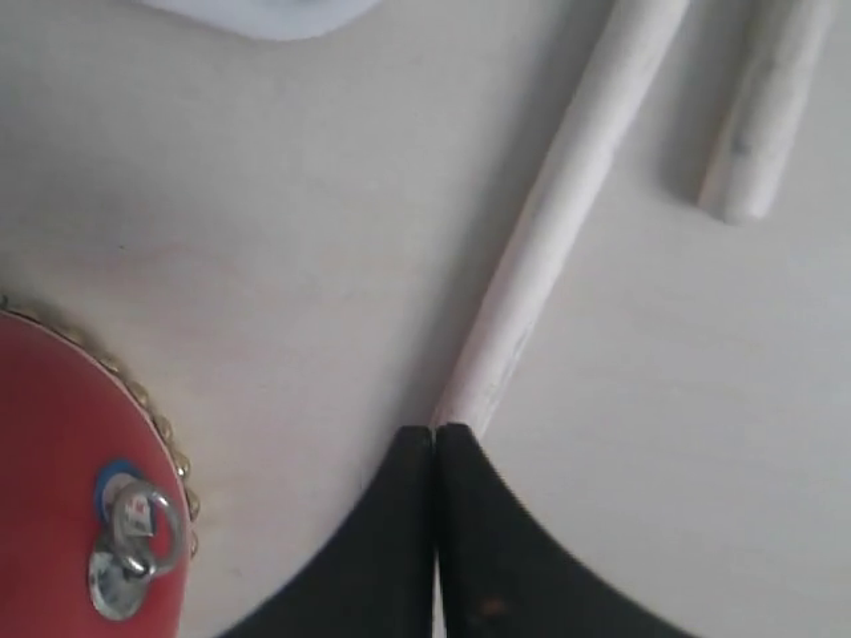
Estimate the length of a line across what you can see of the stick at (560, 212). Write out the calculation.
True size ≈ 1.4 cm
Edge pixels: (529, 198), (581, 222)
Size in the image = sqrt((581 - 529)^2 + (222 - 198)^2) = 57 px
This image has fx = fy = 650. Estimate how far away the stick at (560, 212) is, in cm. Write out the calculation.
Distance = focal length * true size / size in the image = 650 * 1.4 / 57 = 16.0 cm
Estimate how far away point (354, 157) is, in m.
0.163
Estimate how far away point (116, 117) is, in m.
0.166
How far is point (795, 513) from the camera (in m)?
0.180
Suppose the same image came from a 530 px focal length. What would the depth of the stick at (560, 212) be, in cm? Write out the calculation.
Distance = focal length * true size / size in the image = 530 * 1.4 / 57 = 13.0 cm
